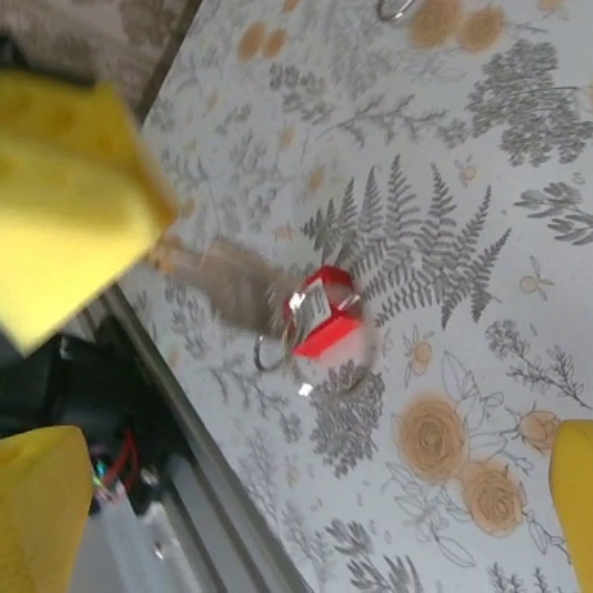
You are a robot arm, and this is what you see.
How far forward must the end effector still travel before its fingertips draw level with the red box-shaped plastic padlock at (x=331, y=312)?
222 mm
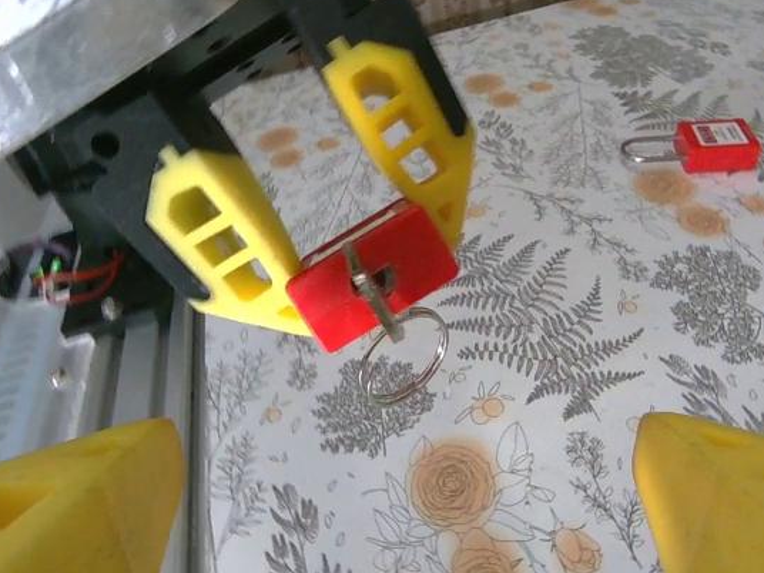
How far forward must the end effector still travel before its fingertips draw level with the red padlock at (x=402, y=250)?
48 mm
